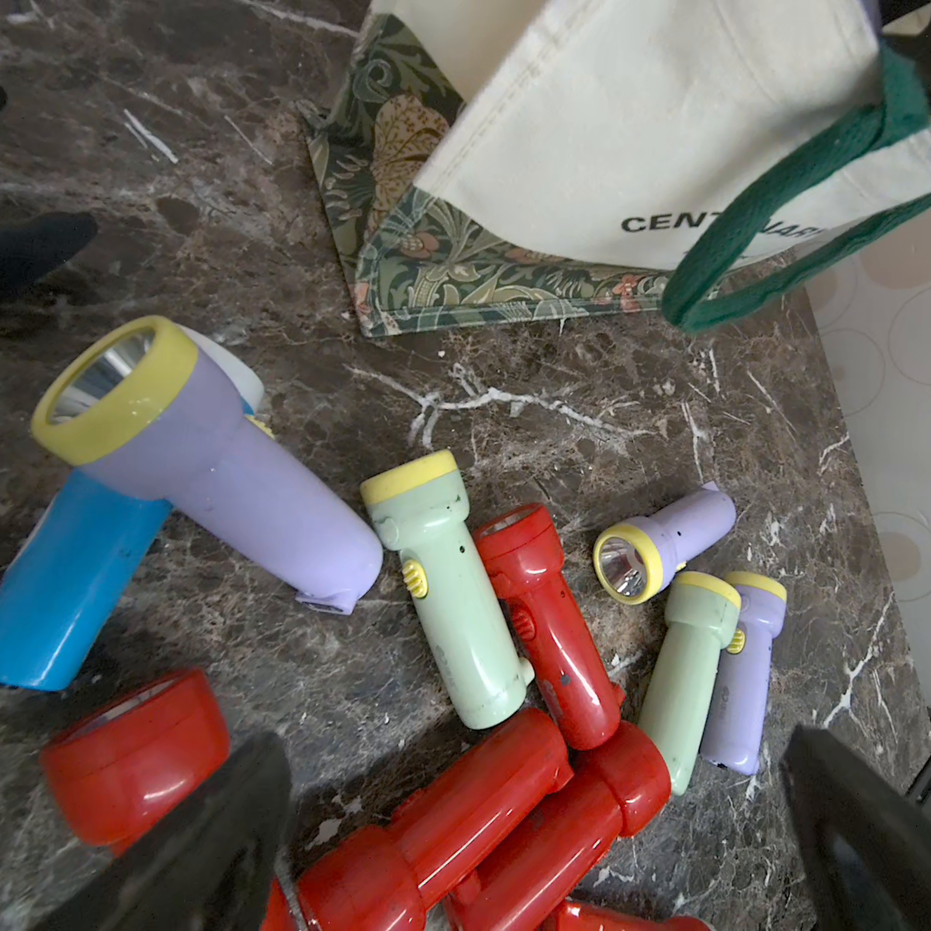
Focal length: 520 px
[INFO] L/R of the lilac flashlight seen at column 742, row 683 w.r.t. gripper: right
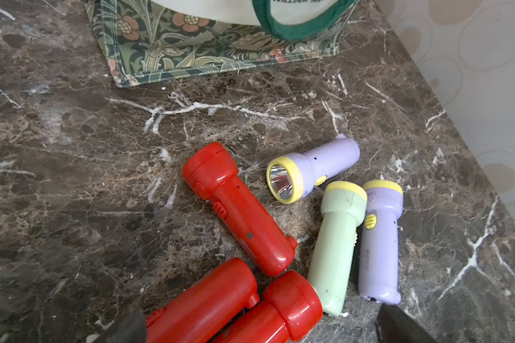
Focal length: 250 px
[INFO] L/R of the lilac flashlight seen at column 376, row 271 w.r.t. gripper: right
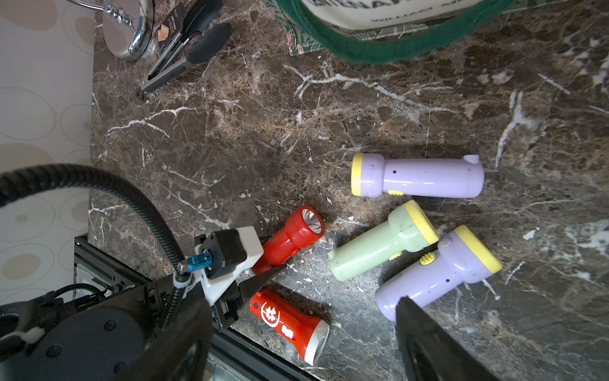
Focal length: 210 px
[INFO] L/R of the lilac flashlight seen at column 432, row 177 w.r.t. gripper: right
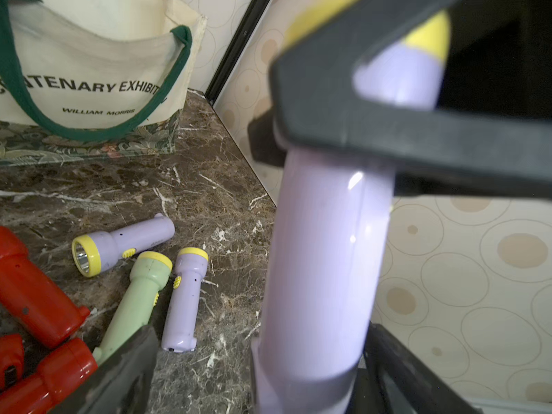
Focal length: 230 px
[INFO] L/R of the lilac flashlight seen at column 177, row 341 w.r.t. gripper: left
